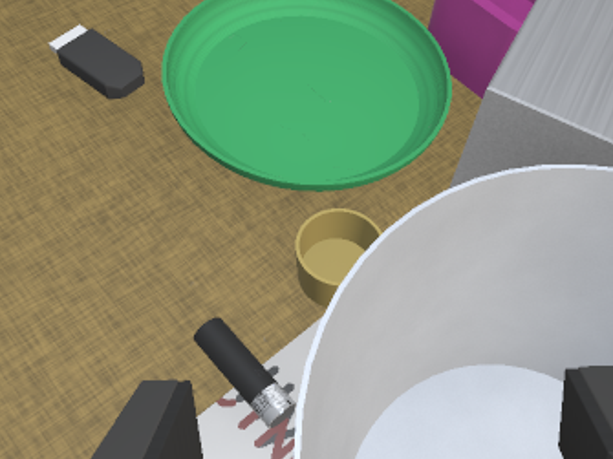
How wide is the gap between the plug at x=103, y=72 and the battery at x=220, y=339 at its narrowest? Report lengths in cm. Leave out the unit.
14
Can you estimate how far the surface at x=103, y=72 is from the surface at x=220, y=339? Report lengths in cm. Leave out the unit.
16
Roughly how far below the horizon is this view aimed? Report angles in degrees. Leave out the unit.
57
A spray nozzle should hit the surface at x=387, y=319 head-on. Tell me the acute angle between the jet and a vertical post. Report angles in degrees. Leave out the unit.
80
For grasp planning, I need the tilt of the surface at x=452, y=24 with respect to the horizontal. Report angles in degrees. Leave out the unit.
90
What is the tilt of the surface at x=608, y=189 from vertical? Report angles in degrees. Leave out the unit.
5
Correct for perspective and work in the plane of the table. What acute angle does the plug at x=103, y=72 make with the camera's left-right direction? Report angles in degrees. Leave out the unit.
39
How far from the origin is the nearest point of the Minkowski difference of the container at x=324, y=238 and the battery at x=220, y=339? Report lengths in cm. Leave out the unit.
4
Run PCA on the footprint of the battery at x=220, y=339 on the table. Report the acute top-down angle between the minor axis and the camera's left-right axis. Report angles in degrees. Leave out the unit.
44
